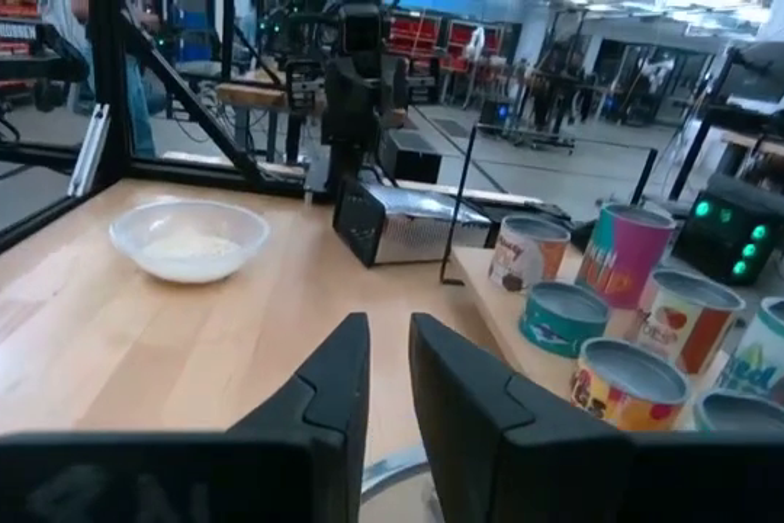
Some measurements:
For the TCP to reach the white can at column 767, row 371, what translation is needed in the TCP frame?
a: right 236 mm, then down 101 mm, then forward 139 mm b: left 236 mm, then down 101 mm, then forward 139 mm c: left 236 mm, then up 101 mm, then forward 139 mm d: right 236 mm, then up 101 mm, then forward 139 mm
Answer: a
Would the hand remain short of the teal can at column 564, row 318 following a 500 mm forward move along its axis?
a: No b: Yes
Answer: a
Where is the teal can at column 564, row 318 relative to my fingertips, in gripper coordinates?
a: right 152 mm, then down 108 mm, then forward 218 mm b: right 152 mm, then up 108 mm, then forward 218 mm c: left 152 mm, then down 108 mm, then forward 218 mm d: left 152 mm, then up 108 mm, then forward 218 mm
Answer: a
